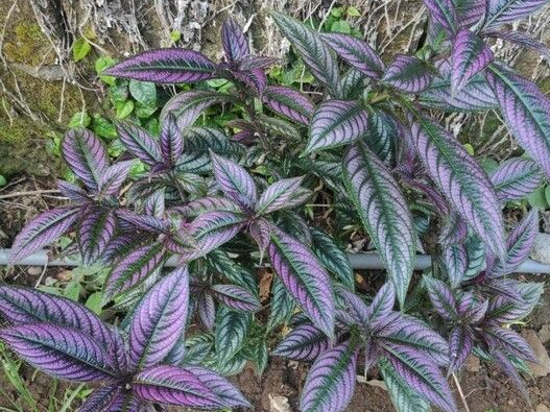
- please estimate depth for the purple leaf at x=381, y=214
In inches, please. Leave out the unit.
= 33.2
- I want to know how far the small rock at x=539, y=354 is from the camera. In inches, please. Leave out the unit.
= 47.1
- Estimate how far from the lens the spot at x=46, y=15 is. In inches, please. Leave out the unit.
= 43.4
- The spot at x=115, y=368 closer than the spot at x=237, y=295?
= yes
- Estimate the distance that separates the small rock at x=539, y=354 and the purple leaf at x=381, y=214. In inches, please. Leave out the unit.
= 18.0
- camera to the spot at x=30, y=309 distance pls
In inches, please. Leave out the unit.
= 29.3
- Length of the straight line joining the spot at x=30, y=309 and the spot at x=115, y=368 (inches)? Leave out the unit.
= 3.2
